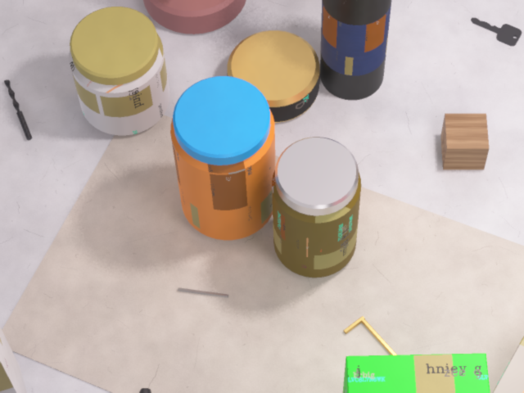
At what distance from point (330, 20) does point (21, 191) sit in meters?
0.315

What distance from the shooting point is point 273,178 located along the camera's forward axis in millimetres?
1051

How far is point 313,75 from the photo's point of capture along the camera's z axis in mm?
1187

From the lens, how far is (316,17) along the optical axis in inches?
49.71

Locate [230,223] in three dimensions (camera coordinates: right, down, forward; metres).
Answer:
(-0.027, 0.023, 1.110)

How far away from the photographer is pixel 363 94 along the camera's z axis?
47.62 inches

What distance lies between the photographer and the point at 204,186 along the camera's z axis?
1061 mm

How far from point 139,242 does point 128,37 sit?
17.9cm

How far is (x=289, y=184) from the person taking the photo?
1026 millimetres

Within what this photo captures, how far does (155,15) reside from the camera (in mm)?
1251

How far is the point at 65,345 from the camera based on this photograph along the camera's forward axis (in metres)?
1.099

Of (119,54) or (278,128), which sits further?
(278,128)

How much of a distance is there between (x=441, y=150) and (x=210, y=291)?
0.250 m

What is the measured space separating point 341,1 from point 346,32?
1.52 inches

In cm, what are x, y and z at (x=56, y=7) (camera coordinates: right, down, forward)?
(-20.1, -18.4, 127.5)
